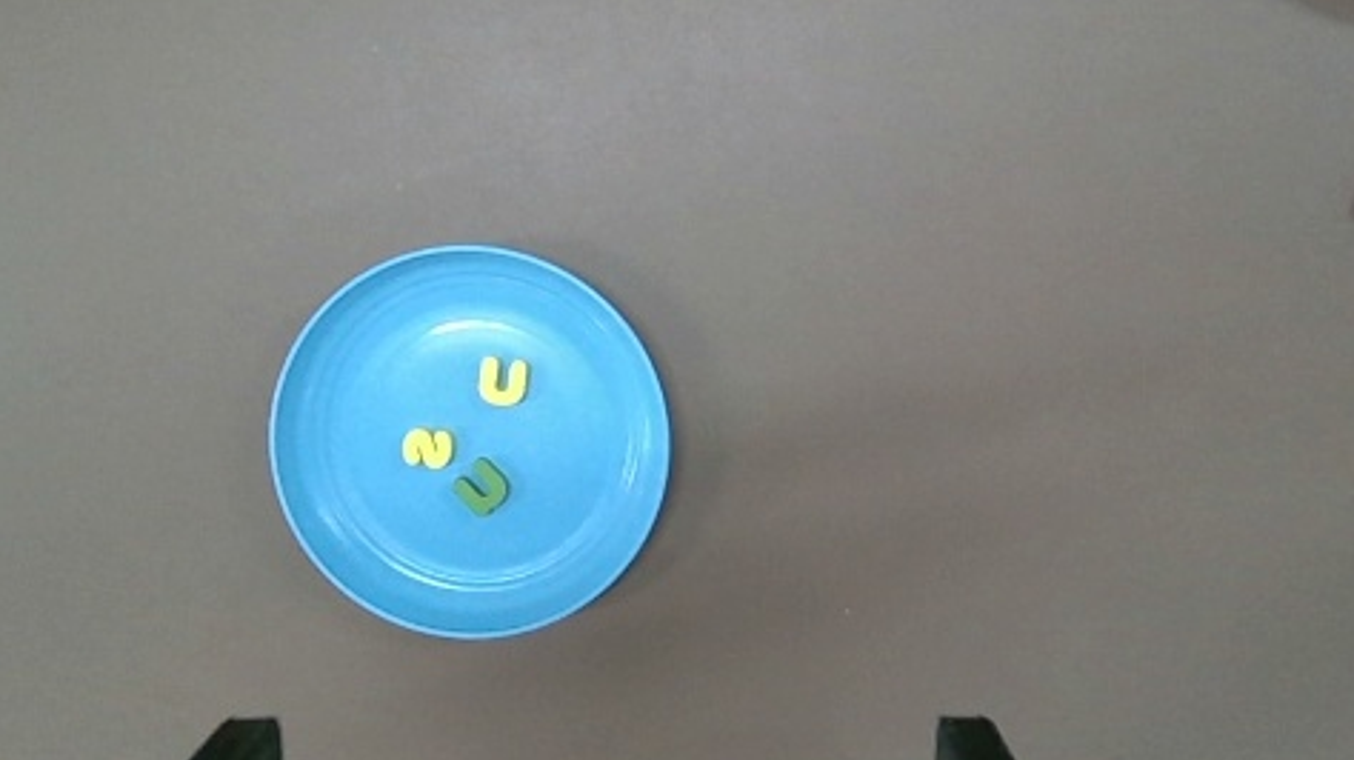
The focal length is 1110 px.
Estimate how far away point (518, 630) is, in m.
0.552
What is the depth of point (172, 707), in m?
0.580
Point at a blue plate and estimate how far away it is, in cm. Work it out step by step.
Location: (467, 495)
Edge pixels: (269, 441), (669, 441)
Apparent span = 669 - 269 = 400 px
Actual span ≈ 19.8 cm
Distance = focal length * actual span / apparent span = 1110 * 19.8 / 400 = 54.9 cm
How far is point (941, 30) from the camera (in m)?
0.554
